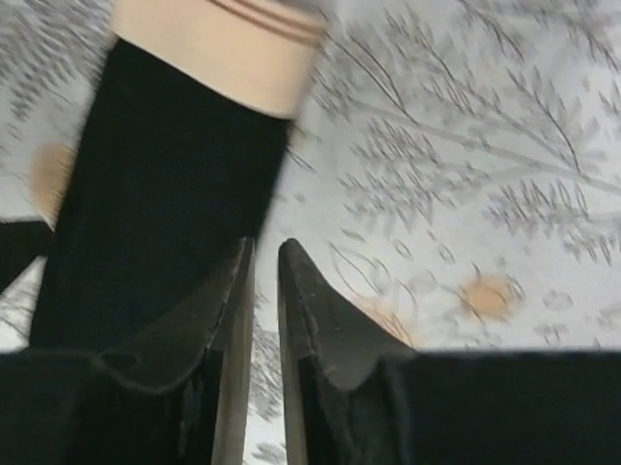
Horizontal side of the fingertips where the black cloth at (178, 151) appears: left
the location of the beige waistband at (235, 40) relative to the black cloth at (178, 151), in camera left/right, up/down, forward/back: 0.023 m to the right, 0.034 m up and 0.038 m back
